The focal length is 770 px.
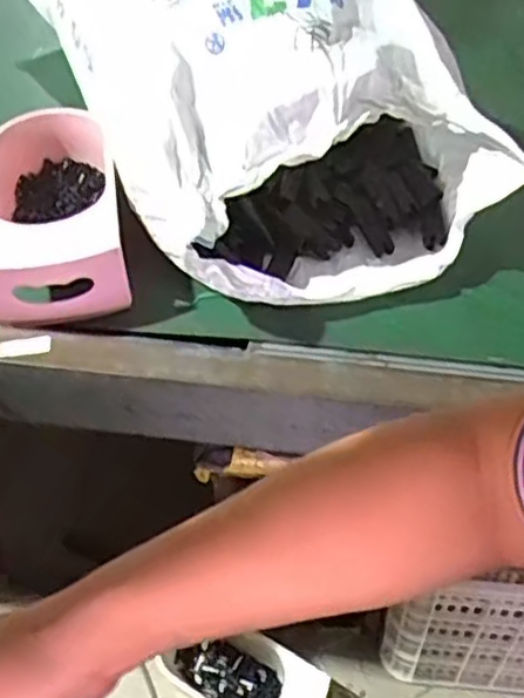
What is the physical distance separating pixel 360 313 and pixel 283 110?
224mm

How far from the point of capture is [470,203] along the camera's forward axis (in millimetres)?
836

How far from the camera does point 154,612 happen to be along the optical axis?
33.6 cm

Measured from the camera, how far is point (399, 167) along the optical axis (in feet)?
3.17

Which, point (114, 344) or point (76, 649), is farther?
point (114, 344)

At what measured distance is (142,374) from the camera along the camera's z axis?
0.76 meters

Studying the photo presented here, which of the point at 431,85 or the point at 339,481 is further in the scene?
the point at 431,85

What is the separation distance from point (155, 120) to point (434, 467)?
557mm

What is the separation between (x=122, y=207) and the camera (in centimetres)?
85.7

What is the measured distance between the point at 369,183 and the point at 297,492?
2.139ft

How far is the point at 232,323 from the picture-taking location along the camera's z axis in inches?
32.44

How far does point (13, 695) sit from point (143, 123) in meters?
0.62

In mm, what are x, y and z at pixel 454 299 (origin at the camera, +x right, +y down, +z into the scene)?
(211, -54, 846)

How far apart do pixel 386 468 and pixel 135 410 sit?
1.589 ft

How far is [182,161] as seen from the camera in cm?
77.2

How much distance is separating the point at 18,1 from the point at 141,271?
0.83 metres

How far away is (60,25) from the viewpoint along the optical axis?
1087mm

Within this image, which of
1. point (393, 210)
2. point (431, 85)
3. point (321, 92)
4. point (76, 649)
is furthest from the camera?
point (393, 210)

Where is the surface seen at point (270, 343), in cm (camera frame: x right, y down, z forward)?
(0.9, -0.6, 80.0)

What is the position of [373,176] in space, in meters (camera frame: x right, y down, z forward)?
(0.136, -0.210, 0.941)

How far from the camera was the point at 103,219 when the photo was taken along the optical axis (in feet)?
2.61

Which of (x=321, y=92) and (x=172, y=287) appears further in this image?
(x=172, y=287)

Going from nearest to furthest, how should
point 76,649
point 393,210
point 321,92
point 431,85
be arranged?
1. point 76,649
2. point 321,92
3. point 431,85
4. point 393,210
